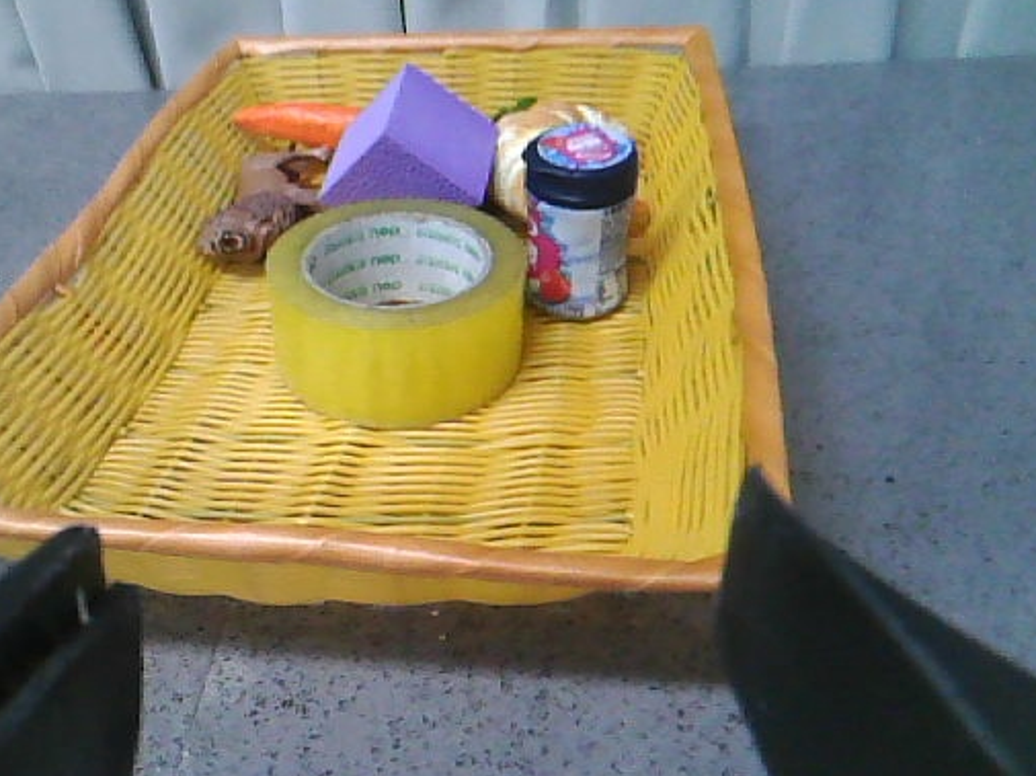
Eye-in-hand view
The camera is separated from the purple wedge-shaped sponge at (411, 138) by 473 millimeters.
Depth-wise, of the orange carrot-like toy at (298, 122) and the yellow woven plastic basket at (265, 553), the nearer is the yellow woven plastic basket.
From the image, the width of the purple wedge-shaped sponge at (411, 138) is estimated at 79 millimeters.
The camera depth at the printed label at (581, 222) is 433 millimeters.
